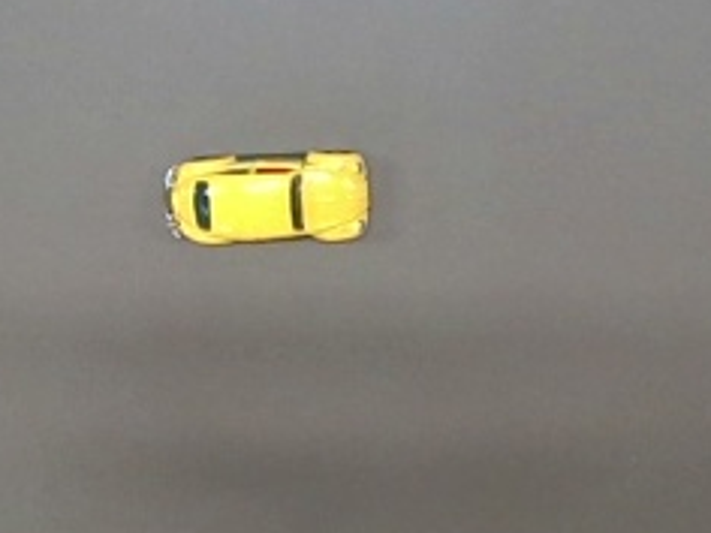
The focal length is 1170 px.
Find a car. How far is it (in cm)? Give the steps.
Position in the image: (239, 194)
Endpoints: (167, 201), (369, 196)
Size in the image = √((369 - 167)² + (201 - 196)²) = 202 px
True size ≈ 10.7 cm
Depth = focal length × true size / size in the image = 1170 × 10.7 / 202 = 62.0 cm
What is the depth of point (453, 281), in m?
0.649
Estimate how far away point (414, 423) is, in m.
0.666
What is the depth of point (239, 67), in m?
0.630
